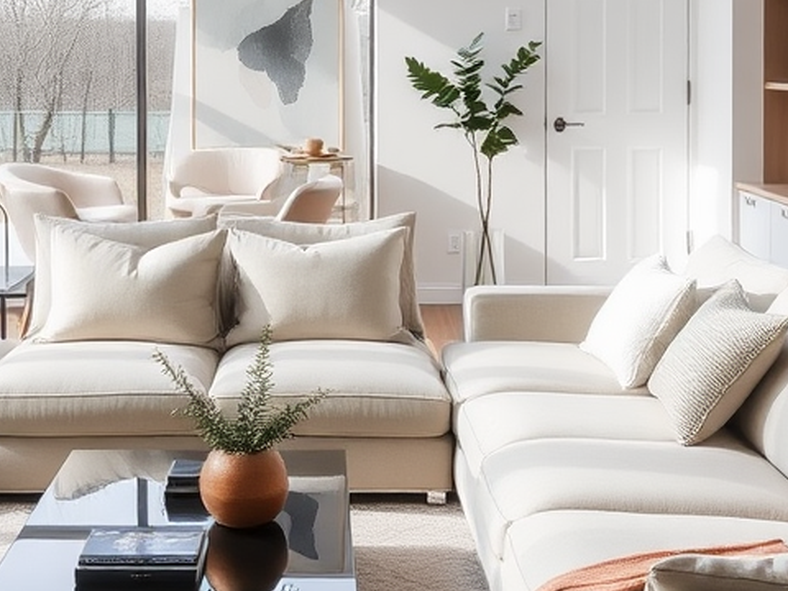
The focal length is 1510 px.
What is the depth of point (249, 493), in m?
3.28
